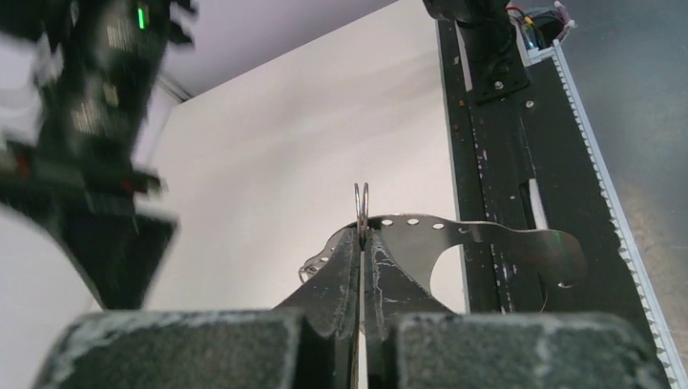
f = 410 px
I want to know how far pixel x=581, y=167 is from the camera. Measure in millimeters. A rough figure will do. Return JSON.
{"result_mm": 416}
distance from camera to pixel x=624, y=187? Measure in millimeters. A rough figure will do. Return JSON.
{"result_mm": 384}
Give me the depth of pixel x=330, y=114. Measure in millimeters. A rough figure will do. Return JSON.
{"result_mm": 706}
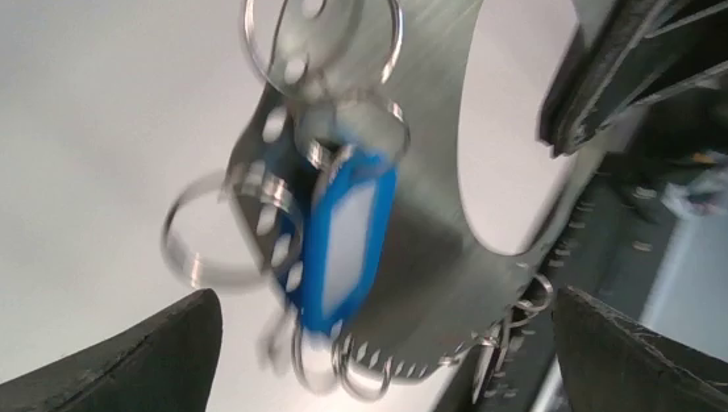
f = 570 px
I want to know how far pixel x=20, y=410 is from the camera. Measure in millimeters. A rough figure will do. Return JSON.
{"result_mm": 74}
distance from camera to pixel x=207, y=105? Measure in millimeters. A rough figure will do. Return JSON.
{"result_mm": 394}
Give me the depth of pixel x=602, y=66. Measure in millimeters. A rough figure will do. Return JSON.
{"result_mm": 145}
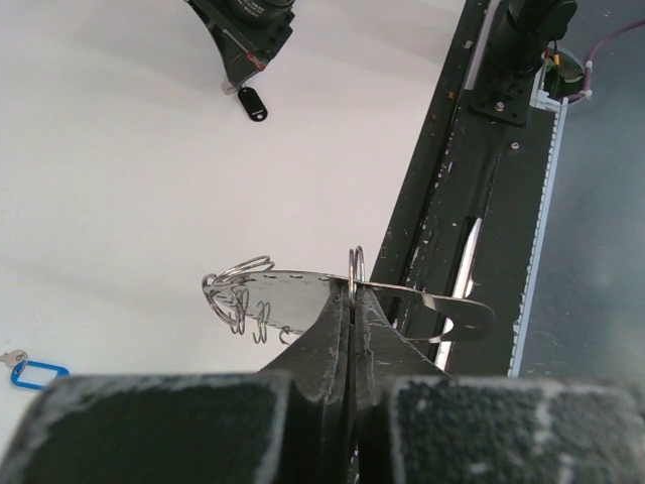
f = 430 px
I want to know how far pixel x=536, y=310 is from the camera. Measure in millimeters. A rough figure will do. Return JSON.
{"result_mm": 419}
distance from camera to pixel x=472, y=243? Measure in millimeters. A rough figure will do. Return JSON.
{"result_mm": 445}
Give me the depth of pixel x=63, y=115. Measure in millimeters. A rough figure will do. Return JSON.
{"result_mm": 504}
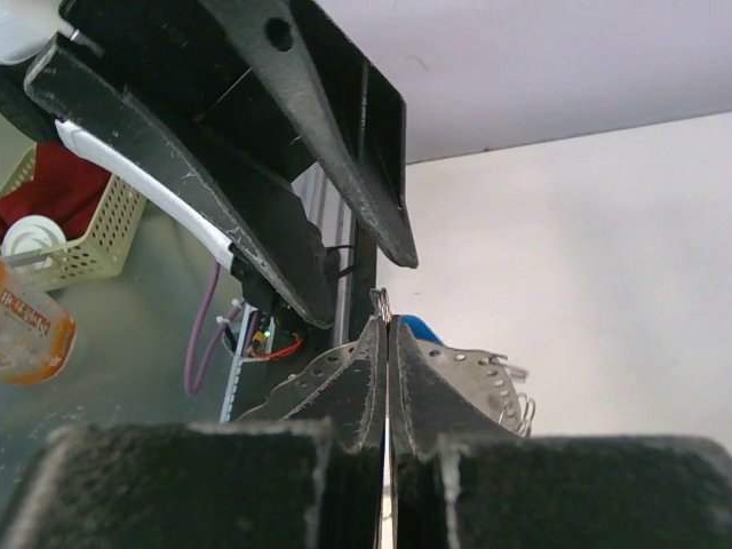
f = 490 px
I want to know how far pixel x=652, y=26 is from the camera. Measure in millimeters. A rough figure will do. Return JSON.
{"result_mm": 596}
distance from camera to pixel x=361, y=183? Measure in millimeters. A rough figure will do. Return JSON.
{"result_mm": 150}
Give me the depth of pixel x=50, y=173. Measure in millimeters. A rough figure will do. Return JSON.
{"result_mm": 800}
